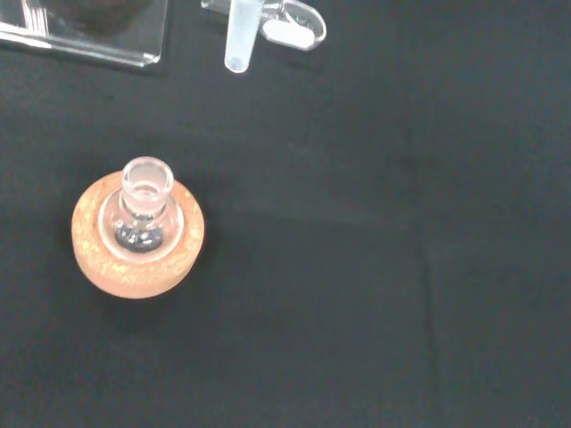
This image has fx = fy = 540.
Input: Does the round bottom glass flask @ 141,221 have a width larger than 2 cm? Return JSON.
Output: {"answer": true}
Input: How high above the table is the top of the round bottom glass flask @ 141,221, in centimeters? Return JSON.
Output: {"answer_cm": 9.1}
